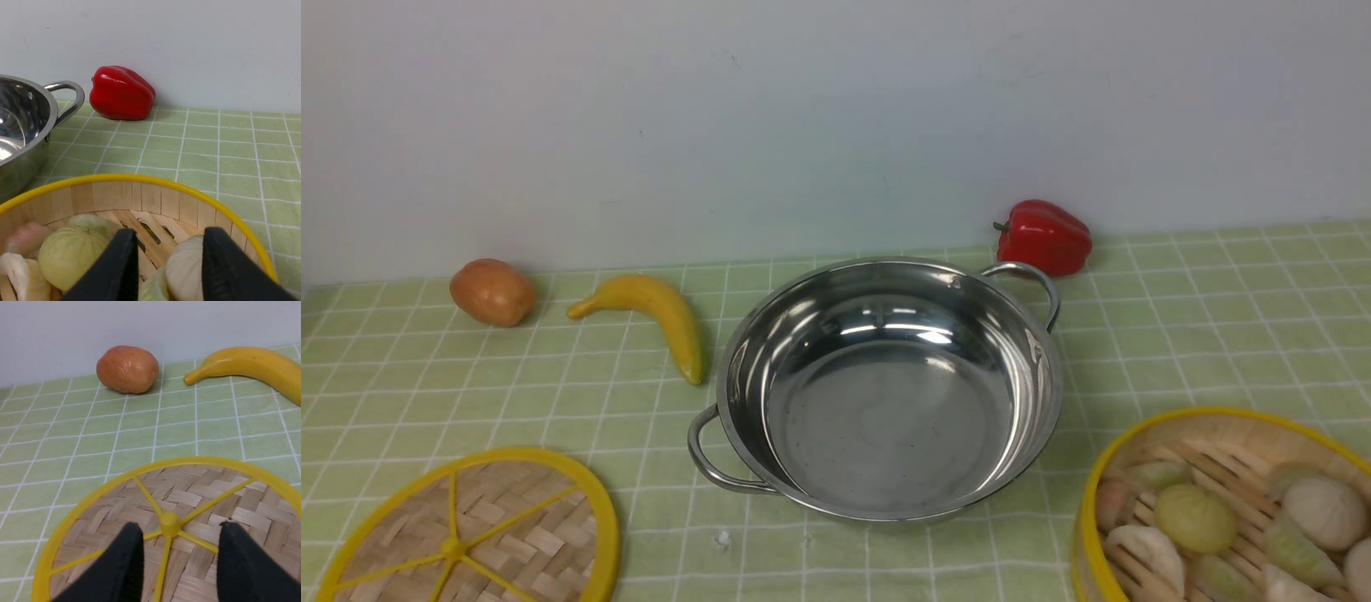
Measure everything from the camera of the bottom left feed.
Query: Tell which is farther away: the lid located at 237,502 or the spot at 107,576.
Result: the lid located at 237,502
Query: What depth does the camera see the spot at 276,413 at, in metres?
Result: 0.385 metres
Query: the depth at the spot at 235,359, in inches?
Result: 17.4 inches
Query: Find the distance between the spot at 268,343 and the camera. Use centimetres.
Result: 49.6 centimetres
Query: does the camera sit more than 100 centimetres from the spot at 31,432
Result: no
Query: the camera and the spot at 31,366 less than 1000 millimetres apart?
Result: yes
